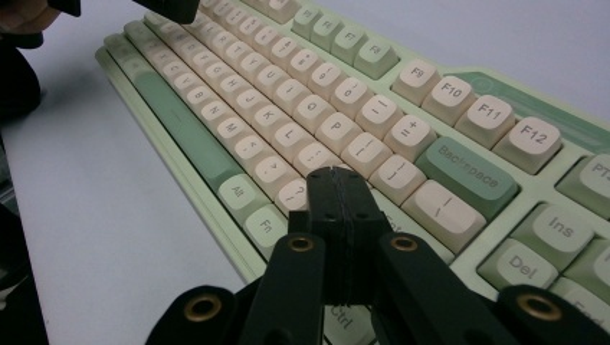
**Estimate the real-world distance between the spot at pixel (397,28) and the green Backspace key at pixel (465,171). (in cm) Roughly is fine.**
About 15 centimeters

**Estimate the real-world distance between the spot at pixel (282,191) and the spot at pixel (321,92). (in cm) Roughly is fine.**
About 6 centimeters

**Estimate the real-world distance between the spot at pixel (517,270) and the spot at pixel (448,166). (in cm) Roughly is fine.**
About 4 centimeters

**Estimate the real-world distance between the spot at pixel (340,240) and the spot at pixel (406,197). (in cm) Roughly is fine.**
About 7 centimeters

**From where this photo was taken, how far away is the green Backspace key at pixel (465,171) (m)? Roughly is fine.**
About 0.12 meters

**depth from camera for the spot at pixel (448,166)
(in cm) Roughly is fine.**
About 13 centimeters

